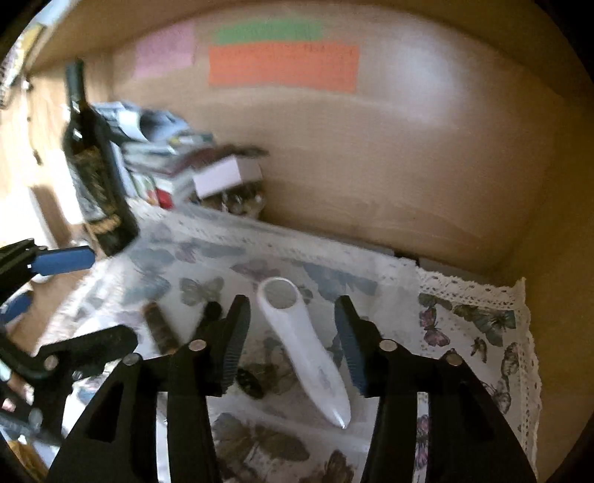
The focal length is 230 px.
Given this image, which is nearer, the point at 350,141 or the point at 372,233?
the point at 350,141

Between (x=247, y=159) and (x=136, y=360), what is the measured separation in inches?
10.74

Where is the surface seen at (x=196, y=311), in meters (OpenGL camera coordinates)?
(-0.097, -0.067, -0.216)

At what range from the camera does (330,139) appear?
270 millimetres

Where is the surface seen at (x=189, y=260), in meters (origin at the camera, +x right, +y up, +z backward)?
(-0.127, -0.017, -0.269)

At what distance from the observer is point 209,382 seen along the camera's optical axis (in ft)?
0.209

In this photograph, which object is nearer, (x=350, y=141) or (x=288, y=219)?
(x=350, y=141)

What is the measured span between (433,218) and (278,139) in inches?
9.74

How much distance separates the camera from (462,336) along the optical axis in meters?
0.201

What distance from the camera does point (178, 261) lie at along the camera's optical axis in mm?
265

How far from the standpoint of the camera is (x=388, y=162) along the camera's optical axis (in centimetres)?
26.3

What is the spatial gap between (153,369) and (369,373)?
0.077 metres

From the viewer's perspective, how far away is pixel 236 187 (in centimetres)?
28.9

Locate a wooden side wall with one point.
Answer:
[550, 222]

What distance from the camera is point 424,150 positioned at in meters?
0.235

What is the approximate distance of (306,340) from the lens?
0.175 m

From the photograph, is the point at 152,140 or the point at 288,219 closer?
the point at 152,140

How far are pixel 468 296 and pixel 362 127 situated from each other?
0.862 feet
